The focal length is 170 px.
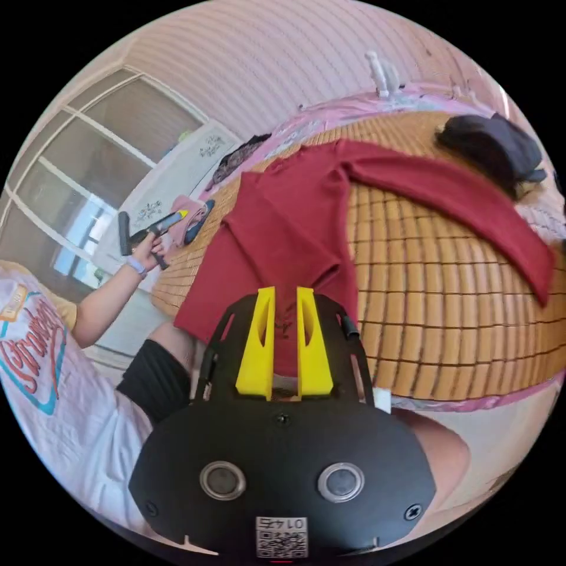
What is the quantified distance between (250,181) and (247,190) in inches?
1.75

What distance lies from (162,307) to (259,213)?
2.054ft

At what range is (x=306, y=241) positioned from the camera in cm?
26.6

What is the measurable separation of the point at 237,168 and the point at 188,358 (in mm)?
1150

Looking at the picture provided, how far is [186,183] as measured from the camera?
3.578ft

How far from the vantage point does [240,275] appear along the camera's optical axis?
1.170ft

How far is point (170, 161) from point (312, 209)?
1.51 metres

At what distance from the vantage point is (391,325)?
16.6cm

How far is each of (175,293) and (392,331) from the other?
0.69m

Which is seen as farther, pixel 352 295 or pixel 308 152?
pixel 308 152

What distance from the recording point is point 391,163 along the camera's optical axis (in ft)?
0.75

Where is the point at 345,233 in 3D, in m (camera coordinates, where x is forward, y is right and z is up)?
(0.236, 0.093, 0.084)

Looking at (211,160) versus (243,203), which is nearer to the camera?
(243,203)

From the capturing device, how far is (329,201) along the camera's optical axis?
11.28 inches

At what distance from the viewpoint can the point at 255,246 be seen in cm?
35.2

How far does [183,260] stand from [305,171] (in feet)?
2.10

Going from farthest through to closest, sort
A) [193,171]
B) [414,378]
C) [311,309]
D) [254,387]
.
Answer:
[193,171], [414,378], [311,309], [254,387]

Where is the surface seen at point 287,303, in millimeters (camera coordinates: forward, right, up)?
(248, 5, -23)

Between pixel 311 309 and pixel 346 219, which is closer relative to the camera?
pixel 311 309

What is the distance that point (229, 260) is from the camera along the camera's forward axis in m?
0.40

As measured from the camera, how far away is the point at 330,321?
87 millimetres

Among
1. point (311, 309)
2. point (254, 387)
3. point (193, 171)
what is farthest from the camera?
point (193, 171)

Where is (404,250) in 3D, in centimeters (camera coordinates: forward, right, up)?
(18.5, 16.1, 5.1)
